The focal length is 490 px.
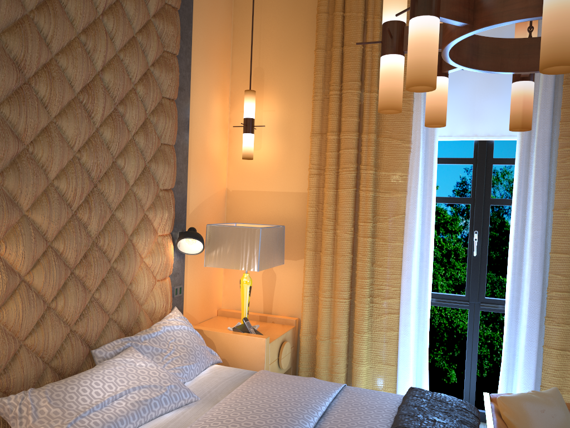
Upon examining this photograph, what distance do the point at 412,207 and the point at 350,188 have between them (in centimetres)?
46

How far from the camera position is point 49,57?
7.46ft

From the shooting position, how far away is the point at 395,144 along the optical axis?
11.5 ft

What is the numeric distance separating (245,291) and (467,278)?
1686 millimetres

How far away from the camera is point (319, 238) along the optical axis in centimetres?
374

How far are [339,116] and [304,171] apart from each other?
0.53 meters

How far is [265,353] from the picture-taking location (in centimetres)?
332

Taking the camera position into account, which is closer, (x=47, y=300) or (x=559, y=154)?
(x=47, y=300)

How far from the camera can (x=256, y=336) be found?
132 inches

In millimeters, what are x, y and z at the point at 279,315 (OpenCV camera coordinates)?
(-48, 740, 4030)

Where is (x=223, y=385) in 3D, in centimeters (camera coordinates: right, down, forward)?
(-36, 93, 285)

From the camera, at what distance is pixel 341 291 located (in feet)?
11.8

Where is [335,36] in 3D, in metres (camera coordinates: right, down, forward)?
(0.37, -1.37, 3.59)

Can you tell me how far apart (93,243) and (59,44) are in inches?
39.1

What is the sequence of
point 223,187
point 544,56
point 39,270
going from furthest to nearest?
point 223,187 → point 39,270 → point 544,56

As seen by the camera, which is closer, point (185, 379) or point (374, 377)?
point (185, 379)

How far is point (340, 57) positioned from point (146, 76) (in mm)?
1442

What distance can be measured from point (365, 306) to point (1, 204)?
2412 millimetres

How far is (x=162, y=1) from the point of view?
304cm

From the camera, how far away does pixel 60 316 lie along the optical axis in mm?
2435

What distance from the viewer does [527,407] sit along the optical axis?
2425mm

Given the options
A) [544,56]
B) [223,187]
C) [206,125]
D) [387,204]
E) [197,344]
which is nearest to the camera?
[544,56]

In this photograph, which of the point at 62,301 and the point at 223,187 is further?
the point at 223,187
